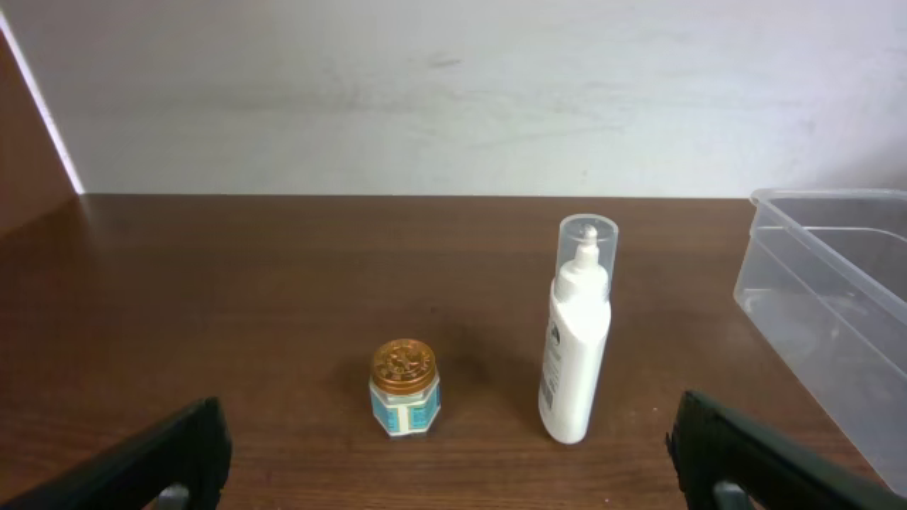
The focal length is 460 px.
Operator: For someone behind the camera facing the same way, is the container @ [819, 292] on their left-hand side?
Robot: no
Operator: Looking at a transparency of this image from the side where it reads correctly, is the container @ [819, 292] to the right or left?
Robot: right
